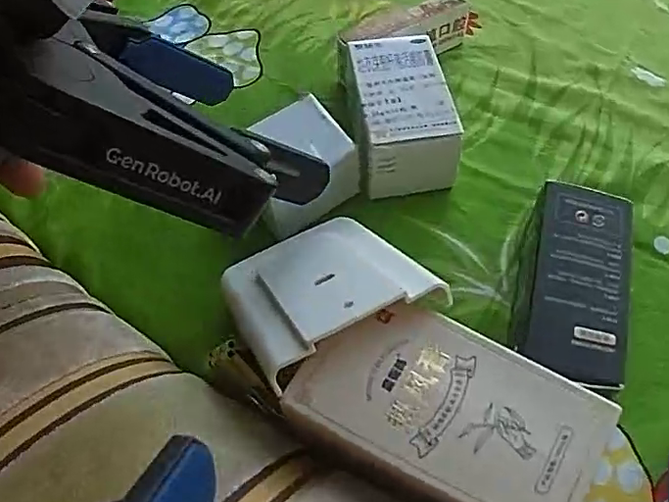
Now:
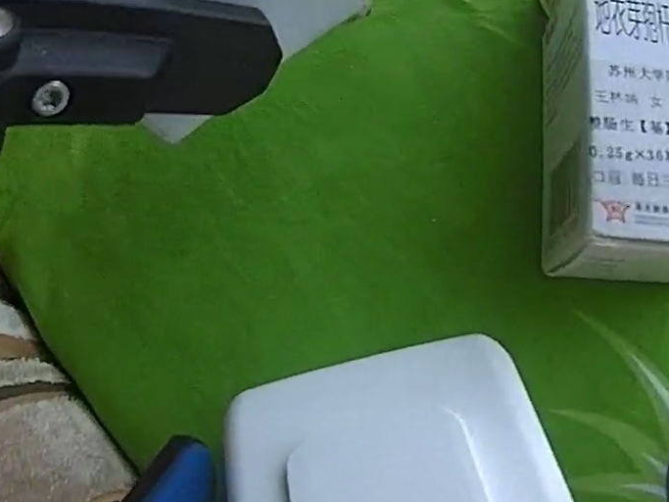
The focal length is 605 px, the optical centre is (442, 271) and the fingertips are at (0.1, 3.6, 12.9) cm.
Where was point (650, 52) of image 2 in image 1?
[386, 74]
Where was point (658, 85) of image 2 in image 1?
[391, 85]
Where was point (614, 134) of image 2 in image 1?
[373, 107]
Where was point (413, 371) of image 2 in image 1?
[311, 232]
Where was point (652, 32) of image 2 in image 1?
[385, 66]
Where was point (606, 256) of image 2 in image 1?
[388, 162]
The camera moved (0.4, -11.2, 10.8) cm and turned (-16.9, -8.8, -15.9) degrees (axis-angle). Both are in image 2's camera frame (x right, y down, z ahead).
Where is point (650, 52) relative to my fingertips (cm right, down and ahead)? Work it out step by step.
In image 1: (386, 74)
Lens distortion: large, but it mostly cancels out here
Corrected for the turn = (386, 74) rotated by (16.9, 8.8, 15.9) degrees = (570, -147)
Parallax in y = -147 − 52 = -199 px
Pixels from centre = -147 − 271 = -418 px
Depth = (focal length × move down − pixels from centre × move ahead) ÷ parallax = (605 × (-11.2) − (-418) × 10.8) ÷ (-199) = (-6776 − (-4514.4)) ÷ (-199) = -2261.6 ÷ (-199) = 11.4 cm
Right of the camera ≈ 4.3 cm
Down from the camera ≈ -4.5 cm
Offset = (right, down, depth) − fingertips = (4.3, -4.5, 11.4) − (0.1, 3.6, 12.9) = (4.2, -8.1, -1.5) cm
Between the fingers? no
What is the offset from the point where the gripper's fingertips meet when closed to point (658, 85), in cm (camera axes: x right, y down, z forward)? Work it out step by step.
In image 1: (391, 85)
Lens distortion: large, but it mostly cancels out here
Corrected for the turn = (391, 85) rotated by (16.9, 8.8, 15.9) degrees = (572, -131)
Parallax in y = -131 − 85 = -216 px
Pixels from centre = -131 − 271 = -402 px
Depth = (focal length × move down − pixels from centre × move ahead) ÷ parallax = (605 × (-11.2) − (-402) × 10.8) ÷ (-216) = (-6776 − (-4341.6)) ÷ (-216) = -2434.4 ÷ (-216) = 11.3 cm
Right of the camera ≈ 4.4 cm
Down from the camera ≈ -3.8 cm
Offset = (right, down, depth) − fingertips = (4.4, -3.8, 11.3) − (0.1, 3.6, 12.9) = (4.3, -7.4, -1.6) cm
Between the fingers? no
